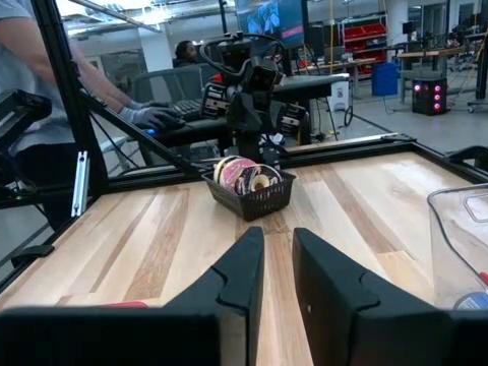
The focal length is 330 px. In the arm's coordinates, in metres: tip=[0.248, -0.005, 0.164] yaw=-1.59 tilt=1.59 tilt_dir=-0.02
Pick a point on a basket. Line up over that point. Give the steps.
Basket: pixel (249, 188)
Going straight down, the gripper lands: below the image
Error right in the image ≈ -0.029 m
Error up in the image ≈ 0.426 m
Image right, in the arm's axes = (cos(yaw), sin(yaw)) = (cos(-1.59), sin(-1.59)) = (-0.019, -1.000)
Image up, in the arm's axes = (-sin(yaw), cos(yaw)) = (1.000, -0.019)
Move = error right × image right + error up × image up = -0.029 × (-0.019, -1.000) + 0.426 × (1.000, -0.019) = (0.427, 0.021) m
Target = tip + move = (0.248, -0.005) + (0.427, 0.021) = (0.675, 0.016) m
Distance to move = √(0.427² + 0.021²) = 0.428 m
Lined up before moving (within 0.02 m)? 0.428 ≥ 0.02, so no
